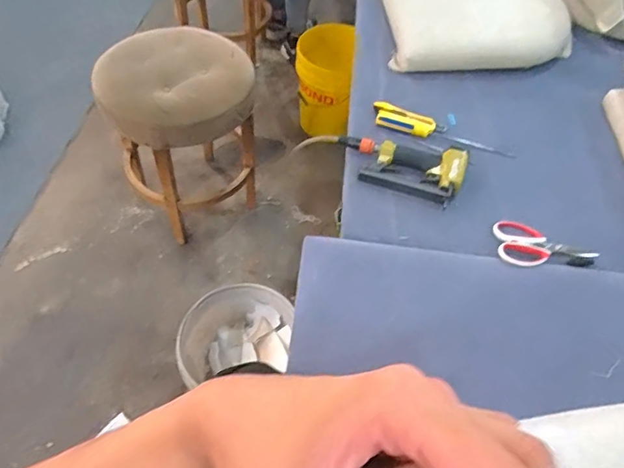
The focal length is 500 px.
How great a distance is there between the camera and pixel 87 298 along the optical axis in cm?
168.6

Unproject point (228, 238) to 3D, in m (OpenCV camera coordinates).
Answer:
(-0.302, 0.018, 1.802)

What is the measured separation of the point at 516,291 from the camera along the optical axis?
865mm

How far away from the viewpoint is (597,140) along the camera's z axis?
1.07 m

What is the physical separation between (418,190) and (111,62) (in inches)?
38.69

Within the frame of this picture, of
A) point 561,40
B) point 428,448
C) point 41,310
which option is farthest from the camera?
point 41,310

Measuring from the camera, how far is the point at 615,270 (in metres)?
0.89

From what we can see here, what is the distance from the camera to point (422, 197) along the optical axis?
94.6 cm

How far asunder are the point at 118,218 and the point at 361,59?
1.09 metres

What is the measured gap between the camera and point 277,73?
7.789ft

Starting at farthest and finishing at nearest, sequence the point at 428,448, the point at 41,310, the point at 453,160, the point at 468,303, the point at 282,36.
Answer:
the point at 282,36 → the point at 41,310 → the point at 453,160 → the point at 468,303 → the point at 428,448

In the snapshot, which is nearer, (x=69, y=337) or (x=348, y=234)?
(x=348, y=234)

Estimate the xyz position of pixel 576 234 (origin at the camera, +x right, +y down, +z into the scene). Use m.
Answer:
(0.498, 0.001, 0.938)

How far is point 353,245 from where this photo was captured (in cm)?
89.4

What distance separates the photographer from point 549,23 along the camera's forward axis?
120.0 centimetres

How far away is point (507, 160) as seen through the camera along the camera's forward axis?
1.03 meters

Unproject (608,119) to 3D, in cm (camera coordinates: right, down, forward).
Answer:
(66.0, -25.4, 111.2)

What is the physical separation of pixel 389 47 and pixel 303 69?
0.77 meters

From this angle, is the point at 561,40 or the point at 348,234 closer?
the point at 348,234

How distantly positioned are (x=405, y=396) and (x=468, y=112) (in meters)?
1.04

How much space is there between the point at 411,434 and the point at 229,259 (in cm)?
166.4

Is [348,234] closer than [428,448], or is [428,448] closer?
[428,448]

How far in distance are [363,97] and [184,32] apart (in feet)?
2.39
